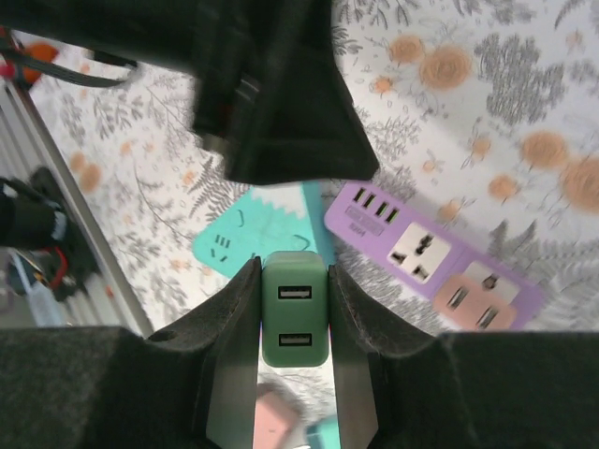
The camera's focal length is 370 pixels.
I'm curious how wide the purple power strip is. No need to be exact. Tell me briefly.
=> About 5 cm.
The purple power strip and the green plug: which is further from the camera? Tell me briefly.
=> Looks like the purple power strip.
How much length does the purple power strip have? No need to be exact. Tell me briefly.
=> 16 cm end to end.
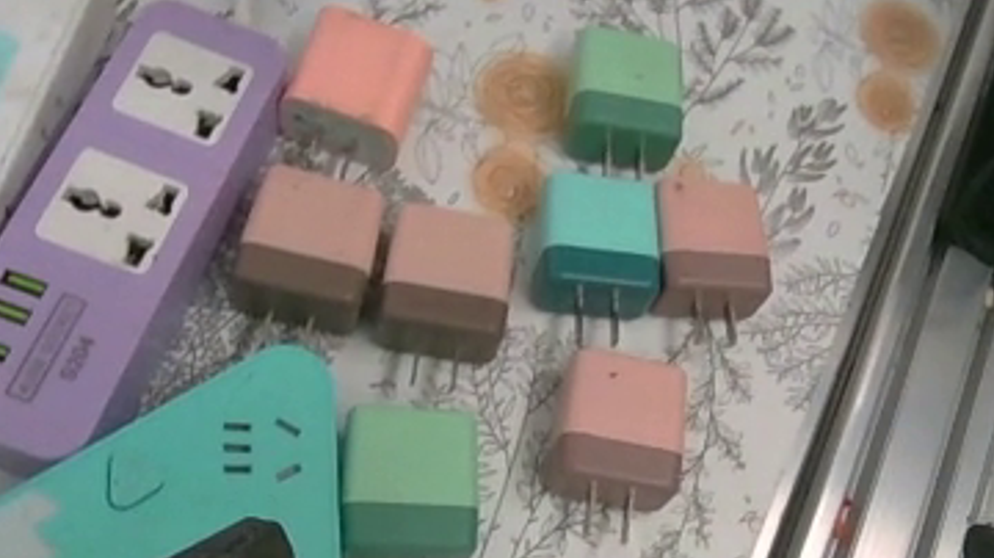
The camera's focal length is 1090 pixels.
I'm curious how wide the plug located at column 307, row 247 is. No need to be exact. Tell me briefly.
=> About 4 cm.
